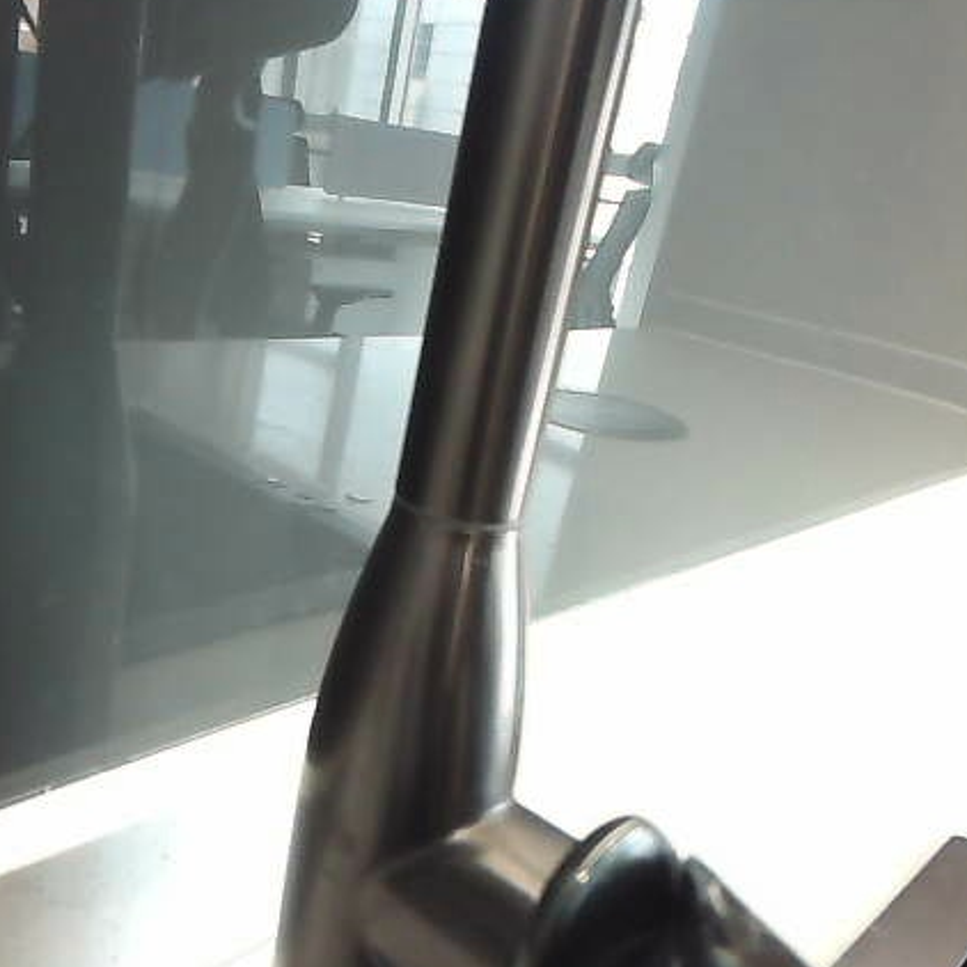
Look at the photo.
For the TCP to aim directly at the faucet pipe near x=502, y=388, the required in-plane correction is 3.1 cm to the right and 1.1 cm up.
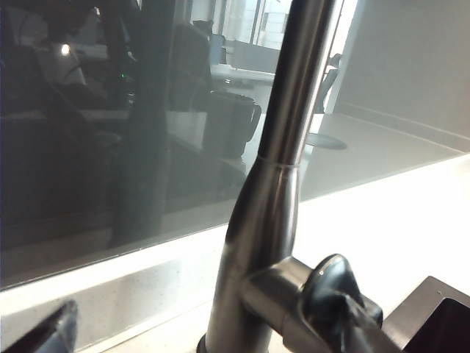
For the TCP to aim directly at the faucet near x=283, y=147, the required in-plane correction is 3.0 cm to the right and 1.1 cm up.
